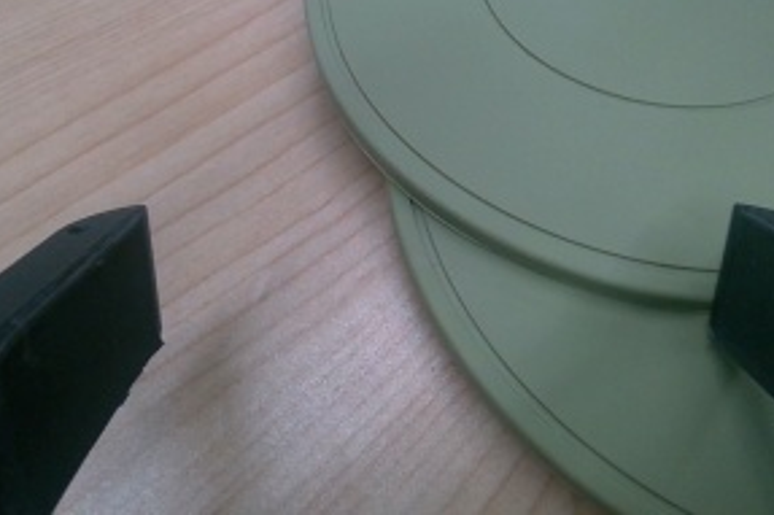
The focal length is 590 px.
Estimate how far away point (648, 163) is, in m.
0.103
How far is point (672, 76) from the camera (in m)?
0.113
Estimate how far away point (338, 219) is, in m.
0.125
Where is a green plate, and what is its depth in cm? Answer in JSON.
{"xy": [594, 362], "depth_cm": 8.9}
